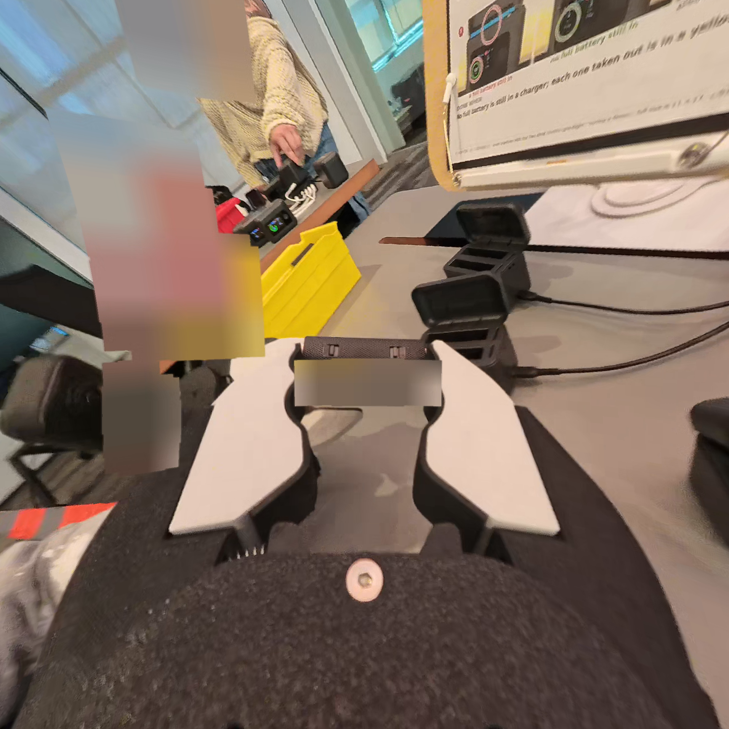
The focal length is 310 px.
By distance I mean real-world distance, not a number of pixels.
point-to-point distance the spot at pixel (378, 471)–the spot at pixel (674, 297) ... 27.2 centimetres
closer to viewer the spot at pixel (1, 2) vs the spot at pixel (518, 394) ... The spot at pixel (518, 394)
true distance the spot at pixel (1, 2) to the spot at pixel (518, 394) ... 452.4 centimetres
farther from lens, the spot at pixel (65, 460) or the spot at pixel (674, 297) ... The spot at pixel (65, 460)
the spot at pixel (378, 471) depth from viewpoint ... 27.9 centimetres
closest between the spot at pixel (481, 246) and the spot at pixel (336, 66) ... The spot at pixel (481, 246)
